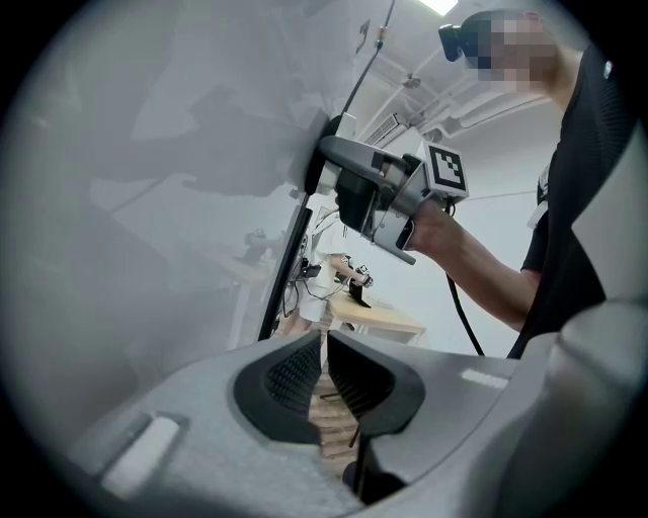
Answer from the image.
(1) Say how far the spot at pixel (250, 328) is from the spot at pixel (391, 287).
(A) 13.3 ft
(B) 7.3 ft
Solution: B
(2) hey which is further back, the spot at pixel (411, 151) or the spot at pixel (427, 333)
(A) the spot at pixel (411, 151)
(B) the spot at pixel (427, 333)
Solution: A
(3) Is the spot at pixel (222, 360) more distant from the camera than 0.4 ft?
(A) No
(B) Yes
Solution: A
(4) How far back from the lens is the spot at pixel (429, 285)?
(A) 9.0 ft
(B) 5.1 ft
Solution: B
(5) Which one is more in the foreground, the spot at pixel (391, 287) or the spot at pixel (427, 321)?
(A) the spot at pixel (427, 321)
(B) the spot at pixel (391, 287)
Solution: A
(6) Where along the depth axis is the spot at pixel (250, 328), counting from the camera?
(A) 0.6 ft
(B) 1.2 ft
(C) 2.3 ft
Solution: A
